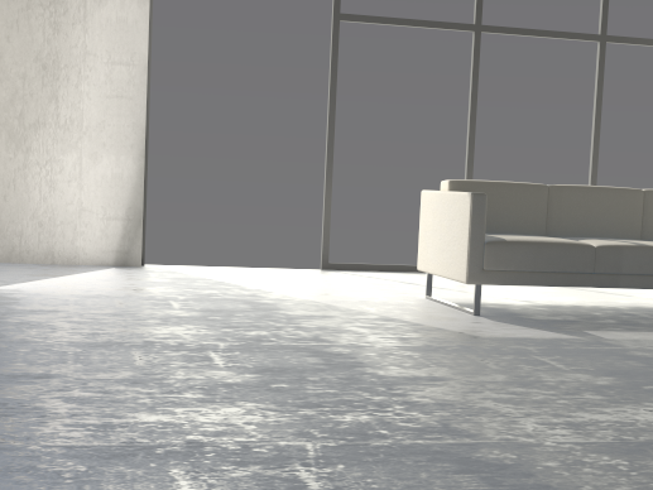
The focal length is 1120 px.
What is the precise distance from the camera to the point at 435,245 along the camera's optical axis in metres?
5.84

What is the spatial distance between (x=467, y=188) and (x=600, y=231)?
0.80 meters

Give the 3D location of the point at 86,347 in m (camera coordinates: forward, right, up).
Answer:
(3.84, -0.82, -0.35)

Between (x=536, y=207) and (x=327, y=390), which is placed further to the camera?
(x=536, y=207)

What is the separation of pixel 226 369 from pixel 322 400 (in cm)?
54

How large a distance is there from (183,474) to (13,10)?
18.0 ft

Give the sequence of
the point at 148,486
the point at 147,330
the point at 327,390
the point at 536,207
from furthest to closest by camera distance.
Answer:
the point at 536,207 → the point at 147,330 → the point at 327,390 → the point at 148,486

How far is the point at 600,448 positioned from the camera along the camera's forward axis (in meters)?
2.65

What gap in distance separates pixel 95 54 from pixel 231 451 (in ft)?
17.1

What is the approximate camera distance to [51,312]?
476 centimetres

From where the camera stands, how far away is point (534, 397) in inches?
130

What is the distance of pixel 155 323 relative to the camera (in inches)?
179

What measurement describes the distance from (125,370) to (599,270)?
2855mm

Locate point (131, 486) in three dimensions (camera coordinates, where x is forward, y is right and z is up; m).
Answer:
(2.14, -0.37, -0.47)

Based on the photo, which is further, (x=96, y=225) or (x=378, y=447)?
(x=96, y=225)

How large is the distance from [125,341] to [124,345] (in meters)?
0.09

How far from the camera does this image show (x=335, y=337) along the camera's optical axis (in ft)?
14.4

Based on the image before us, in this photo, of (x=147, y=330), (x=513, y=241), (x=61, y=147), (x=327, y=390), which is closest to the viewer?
(x=327, y=390)

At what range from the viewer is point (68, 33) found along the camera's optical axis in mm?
7182

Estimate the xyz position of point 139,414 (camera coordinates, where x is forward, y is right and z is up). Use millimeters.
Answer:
(2796, -468, -426)

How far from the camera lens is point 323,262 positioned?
25.6 feet

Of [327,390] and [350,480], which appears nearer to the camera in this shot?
[350,480]

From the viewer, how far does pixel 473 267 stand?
5.36m
